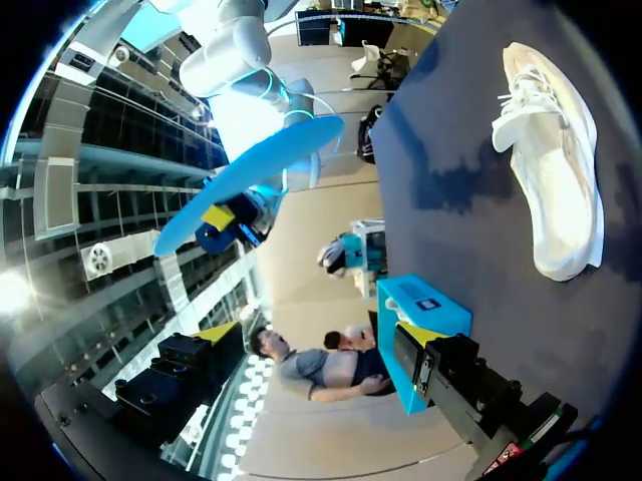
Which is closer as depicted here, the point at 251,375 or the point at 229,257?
the point at 251,375

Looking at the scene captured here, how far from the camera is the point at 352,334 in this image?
2122mm

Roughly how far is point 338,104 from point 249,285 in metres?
6.007

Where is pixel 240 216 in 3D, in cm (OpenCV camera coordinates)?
(-11.9, -4.3, 30.3)

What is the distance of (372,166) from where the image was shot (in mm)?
2230

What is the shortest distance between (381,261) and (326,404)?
155.7 cm

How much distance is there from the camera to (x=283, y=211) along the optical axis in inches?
94.23

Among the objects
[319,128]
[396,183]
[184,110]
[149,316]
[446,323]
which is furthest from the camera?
[184,110]

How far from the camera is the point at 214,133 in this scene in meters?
5.588

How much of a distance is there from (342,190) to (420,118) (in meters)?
1.887

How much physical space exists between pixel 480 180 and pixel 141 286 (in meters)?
5.156

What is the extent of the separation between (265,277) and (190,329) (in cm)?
296.5

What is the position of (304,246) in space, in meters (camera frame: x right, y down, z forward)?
(-0.175, 0.005, 2.533)

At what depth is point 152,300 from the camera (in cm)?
355.5

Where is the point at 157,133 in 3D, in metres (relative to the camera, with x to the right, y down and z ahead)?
(-4.061, -2.823, 3.628)

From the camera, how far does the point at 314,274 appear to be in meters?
2.657

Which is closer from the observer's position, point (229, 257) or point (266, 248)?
point (266, 248)

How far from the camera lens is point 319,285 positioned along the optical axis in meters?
2.711

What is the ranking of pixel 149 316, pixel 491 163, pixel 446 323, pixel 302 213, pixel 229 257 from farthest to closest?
pixel 229 257 → pixel 149 316 → pixel 302 213 → pixel 446 323 → pixel 491 163

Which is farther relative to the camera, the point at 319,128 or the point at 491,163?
the point at 491,163

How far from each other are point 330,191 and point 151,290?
4.447 metres

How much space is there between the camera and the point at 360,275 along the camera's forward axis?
7.154ft

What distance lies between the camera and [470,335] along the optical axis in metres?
0.365
